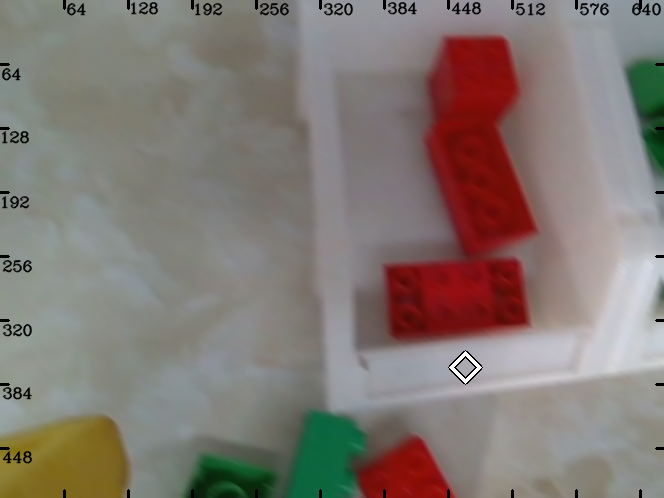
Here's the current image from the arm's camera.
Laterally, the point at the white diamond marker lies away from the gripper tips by 1.8 cm right.
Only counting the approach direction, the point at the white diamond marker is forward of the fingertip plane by 12.3 cm.
